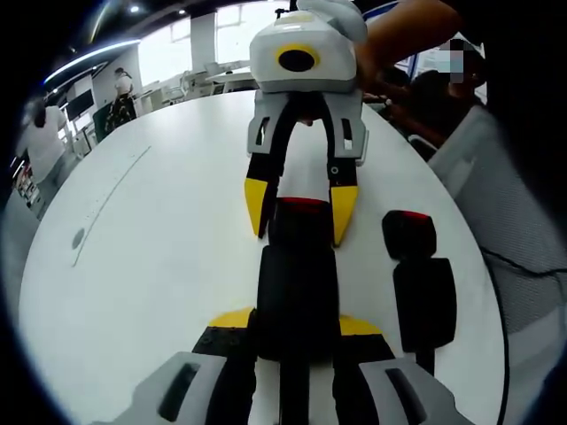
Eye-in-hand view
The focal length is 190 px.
In terms of distance to the camera, between the spot at (283, 93) and the spot at (423, 152) the larger belongs to the spot at (423, 152).
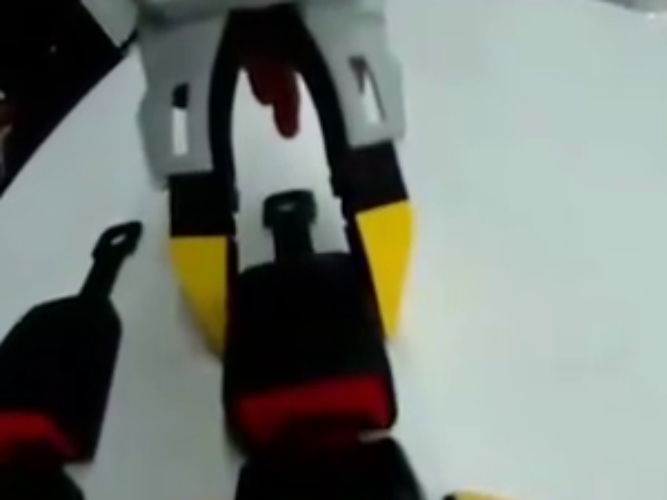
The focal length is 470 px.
In terms of distance to the camera, between the spot at (174, 432) and the spot at (345, 414) the larger belongs to the spot at (174, 432).
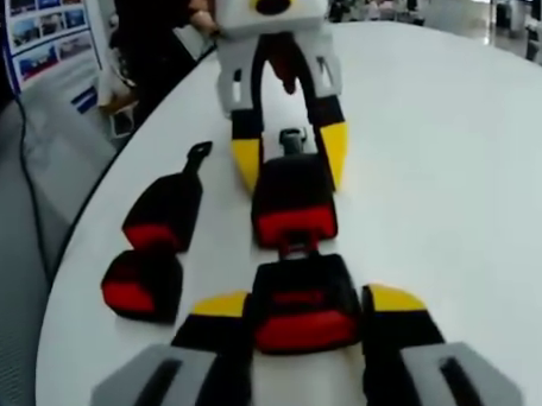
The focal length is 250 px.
In terms of distance to the camera, between the spot at (239, 322) and the spot at (436, 63) the larger belongs to the spot at (436, 63).
